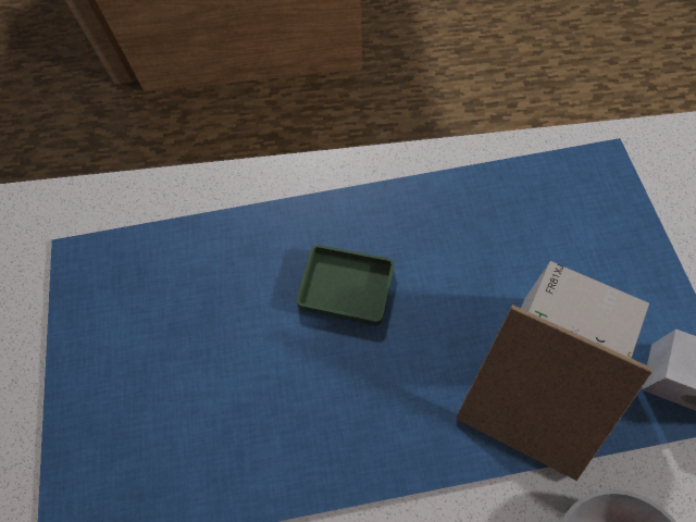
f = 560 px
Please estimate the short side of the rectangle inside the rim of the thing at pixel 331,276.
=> About 56 mm
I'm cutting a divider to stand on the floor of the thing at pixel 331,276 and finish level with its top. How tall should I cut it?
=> About 9 mm
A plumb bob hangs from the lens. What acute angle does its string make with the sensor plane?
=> About 65°
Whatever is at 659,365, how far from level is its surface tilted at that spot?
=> About 90°
